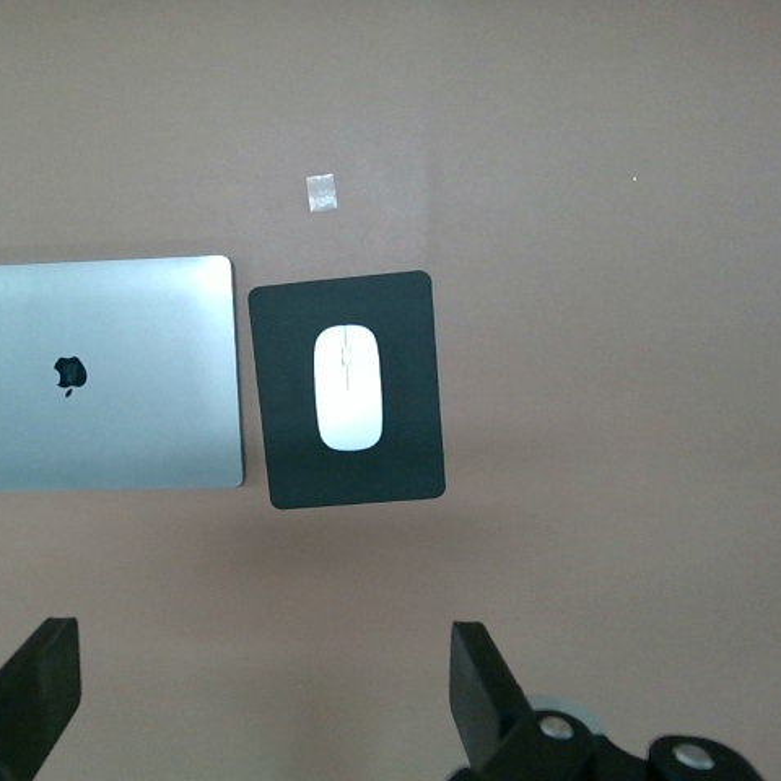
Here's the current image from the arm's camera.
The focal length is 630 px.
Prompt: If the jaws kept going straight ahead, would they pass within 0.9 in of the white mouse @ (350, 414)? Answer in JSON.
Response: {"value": false}

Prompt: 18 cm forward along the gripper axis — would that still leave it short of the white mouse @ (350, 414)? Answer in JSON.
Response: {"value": true}

